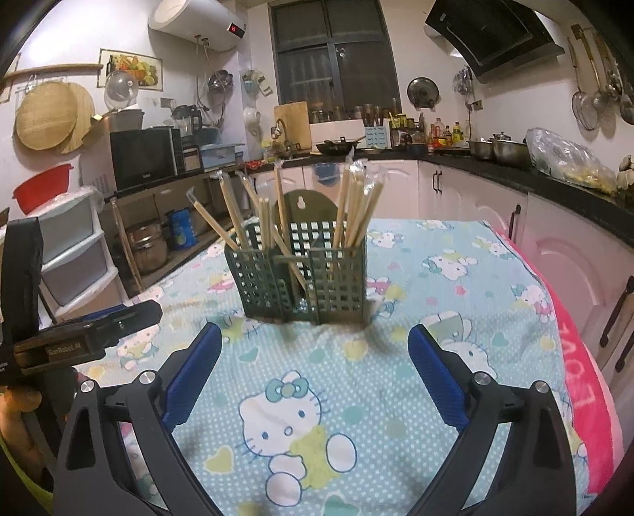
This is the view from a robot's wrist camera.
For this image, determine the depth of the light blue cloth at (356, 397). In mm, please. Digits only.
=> 204
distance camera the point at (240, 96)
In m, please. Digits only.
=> 1.680
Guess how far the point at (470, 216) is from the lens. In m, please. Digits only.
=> 0.777
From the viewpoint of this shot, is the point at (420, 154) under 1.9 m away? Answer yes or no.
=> yes
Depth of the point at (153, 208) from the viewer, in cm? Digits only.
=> 125.9
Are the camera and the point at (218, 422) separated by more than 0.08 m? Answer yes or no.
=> yes
